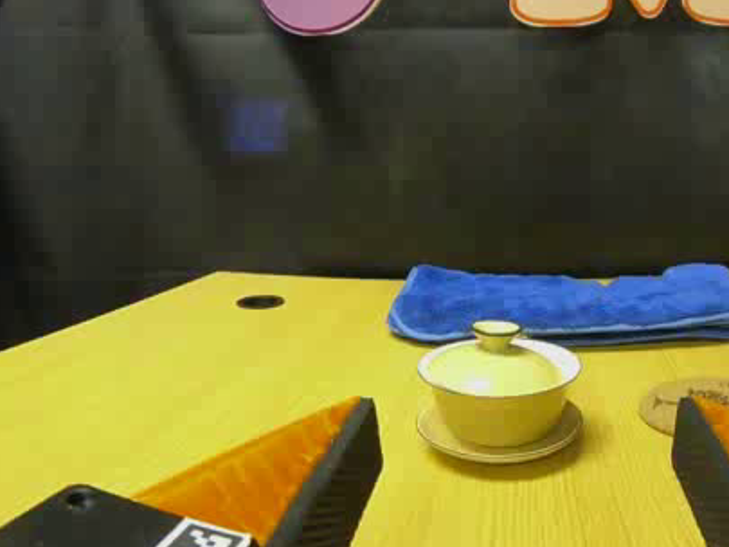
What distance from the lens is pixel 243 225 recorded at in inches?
29.58

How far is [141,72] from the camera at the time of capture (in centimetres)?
72.7

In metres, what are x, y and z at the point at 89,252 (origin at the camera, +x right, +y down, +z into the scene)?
(-0.393, -0.013, 0.753)

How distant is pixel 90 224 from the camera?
74.7 centimetres

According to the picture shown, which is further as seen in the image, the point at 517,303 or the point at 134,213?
the point at 134,213

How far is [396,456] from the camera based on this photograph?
0.319m

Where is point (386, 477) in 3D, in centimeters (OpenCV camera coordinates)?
(0.5, 12.5, 29.6)

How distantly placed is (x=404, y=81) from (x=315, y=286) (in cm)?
29.8

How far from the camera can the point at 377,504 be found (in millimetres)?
271

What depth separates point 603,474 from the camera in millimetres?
270

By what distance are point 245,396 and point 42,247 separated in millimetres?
497

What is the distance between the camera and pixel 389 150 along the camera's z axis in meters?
0.665

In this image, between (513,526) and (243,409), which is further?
(243,409)

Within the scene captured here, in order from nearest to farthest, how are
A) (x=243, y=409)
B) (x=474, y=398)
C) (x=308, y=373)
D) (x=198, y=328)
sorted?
(x=474, y=398) → (x=243, y=409) → (x=308, y=373) → (x=198, y=328)

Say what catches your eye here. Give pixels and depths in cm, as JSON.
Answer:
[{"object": "folded blue towel", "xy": [580, 303], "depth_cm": 47.7}, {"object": "pale lidded teacup", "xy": [497, 385], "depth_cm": 27.9}]

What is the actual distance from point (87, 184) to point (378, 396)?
0.560m

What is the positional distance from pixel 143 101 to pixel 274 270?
0.321m

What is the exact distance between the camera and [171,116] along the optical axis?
0.736m
